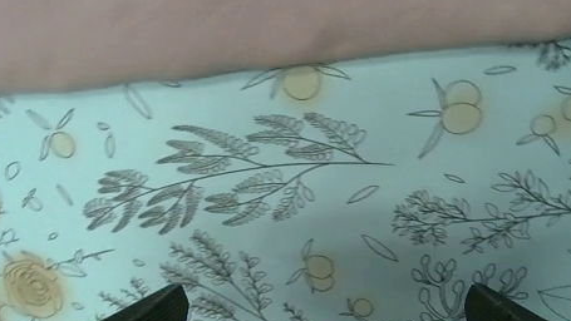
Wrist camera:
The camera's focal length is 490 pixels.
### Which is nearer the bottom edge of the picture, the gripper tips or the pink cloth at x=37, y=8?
the gripper tips

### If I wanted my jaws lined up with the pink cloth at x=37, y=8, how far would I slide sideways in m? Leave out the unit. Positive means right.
-0.092

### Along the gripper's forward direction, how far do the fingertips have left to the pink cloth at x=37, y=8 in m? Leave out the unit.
0.073

